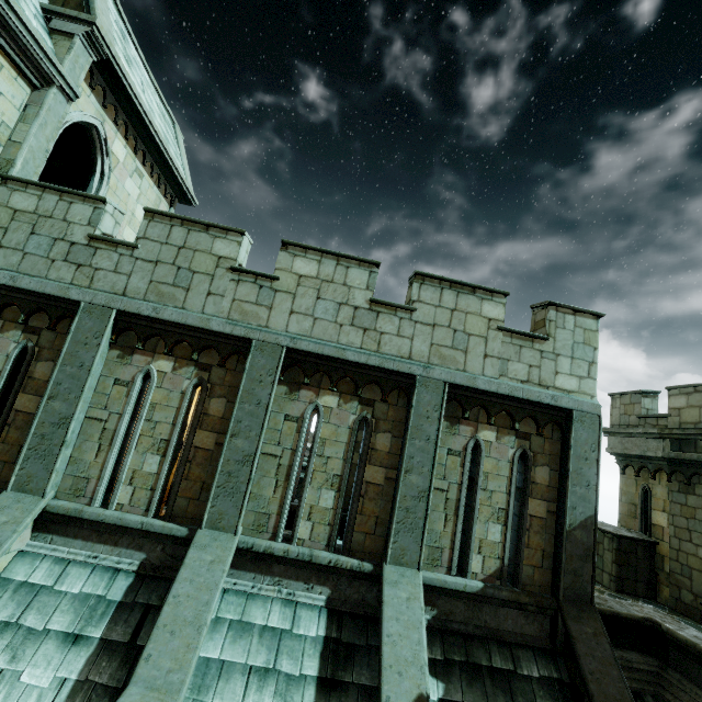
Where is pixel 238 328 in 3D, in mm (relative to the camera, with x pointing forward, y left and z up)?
(6648, 2130, 426)

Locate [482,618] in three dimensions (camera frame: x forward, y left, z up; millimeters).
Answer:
(6219, -2322, -4732)

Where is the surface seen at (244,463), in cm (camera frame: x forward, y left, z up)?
(618, 188, -198)

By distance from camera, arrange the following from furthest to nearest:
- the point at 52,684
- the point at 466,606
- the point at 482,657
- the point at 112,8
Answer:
the point at 112,8
the point at 466,606
the point at 482,657
the point at 52,684

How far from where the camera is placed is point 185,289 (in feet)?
22.2

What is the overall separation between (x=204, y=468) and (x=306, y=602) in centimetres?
287

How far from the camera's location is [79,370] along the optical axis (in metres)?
6.25

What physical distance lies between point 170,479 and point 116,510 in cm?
92

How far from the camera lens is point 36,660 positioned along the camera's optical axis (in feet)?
15.6

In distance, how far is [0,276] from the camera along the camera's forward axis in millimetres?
6445

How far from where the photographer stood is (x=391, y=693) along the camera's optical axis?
475 cm

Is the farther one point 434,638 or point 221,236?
point 221,236

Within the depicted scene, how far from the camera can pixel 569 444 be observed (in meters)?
6.77

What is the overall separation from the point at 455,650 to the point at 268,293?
702cm

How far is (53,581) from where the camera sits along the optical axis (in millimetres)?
5441

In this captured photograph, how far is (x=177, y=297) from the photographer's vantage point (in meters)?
6.71

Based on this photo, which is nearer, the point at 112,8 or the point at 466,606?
the point at 466,606

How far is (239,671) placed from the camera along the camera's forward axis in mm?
5078

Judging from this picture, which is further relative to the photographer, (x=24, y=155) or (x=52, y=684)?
(x=24, y=155)

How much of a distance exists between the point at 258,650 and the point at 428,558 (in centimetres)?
309

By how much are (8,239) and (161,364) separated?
3744 mm

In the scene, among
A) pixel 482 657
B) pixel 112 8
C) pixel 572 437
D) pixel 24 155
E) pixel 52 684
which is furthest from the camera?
pixel 112 8

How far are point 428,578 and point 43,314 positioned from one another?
8561 mm
